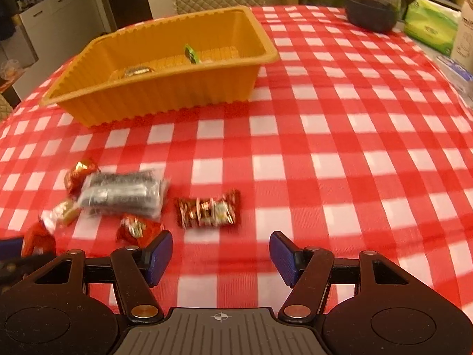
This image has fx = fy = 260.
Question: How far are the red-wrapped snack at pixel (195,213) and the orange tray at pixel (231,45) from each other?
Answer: 31.3cm

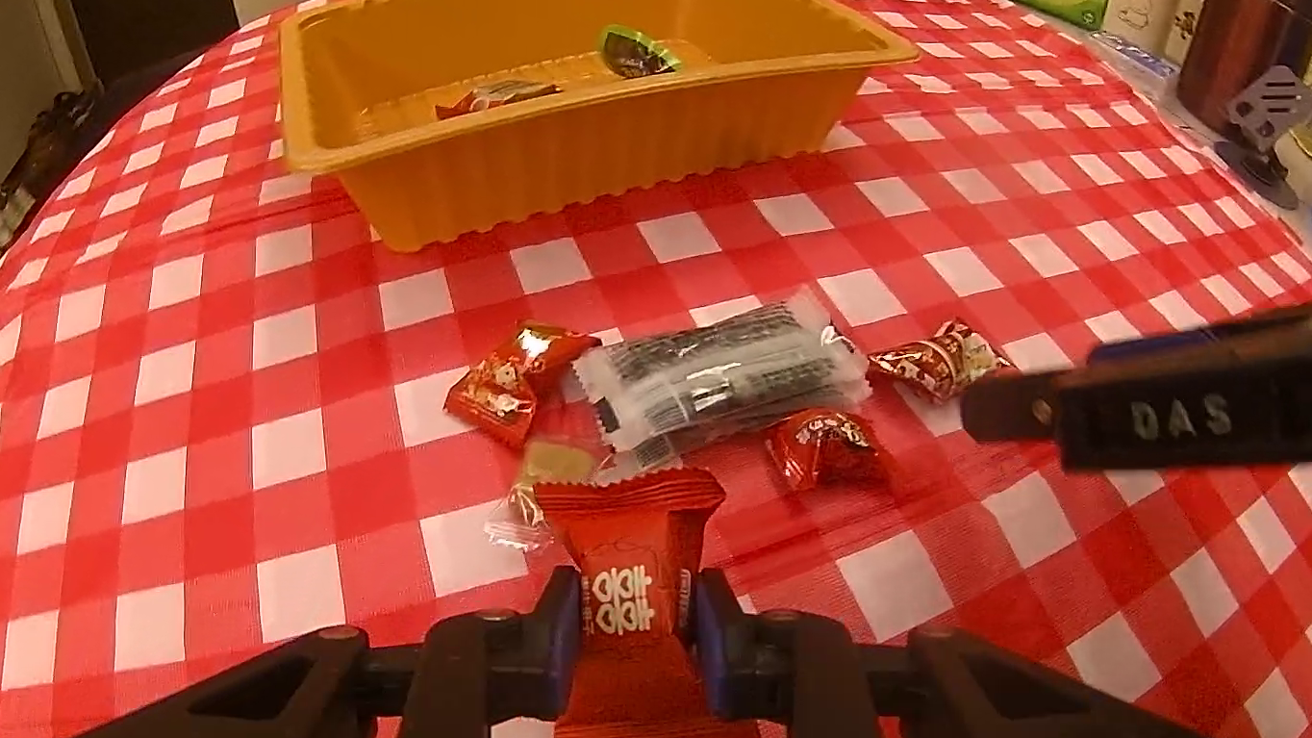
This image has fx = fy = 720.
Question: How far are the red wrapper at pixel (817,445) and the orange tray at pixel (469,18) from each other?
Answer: 32.8cm

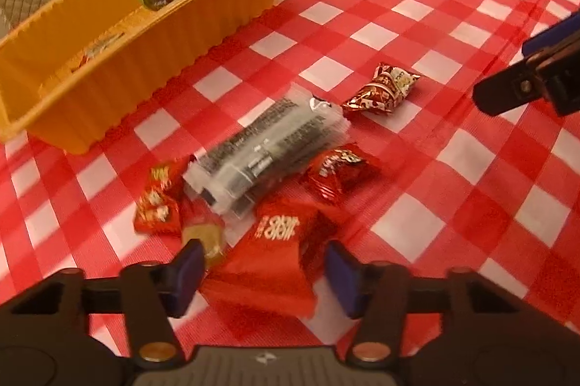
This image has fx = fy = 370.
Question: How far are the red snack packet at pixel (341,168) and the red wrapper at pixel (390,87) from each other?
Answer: 6.6cm

